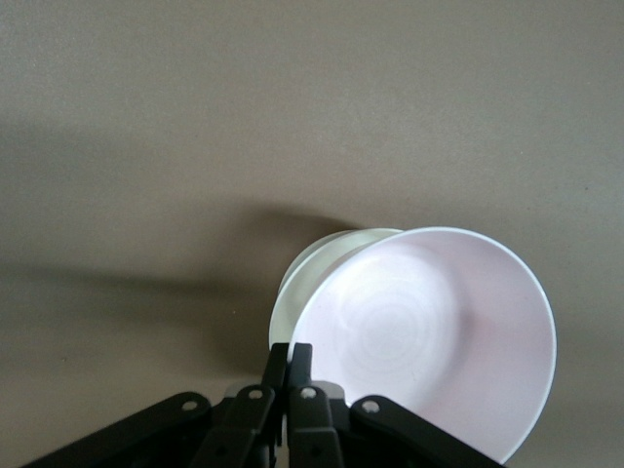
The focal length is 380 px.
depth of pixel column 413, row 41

228 mm

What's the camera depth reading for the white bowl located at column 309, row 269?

222 mm

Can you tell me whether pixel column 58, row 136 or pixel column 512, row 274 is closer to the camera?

Pixel column 512, row 274

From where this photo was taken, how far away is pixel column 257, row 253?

235 mm

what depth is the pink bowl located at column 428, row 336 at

209 mm

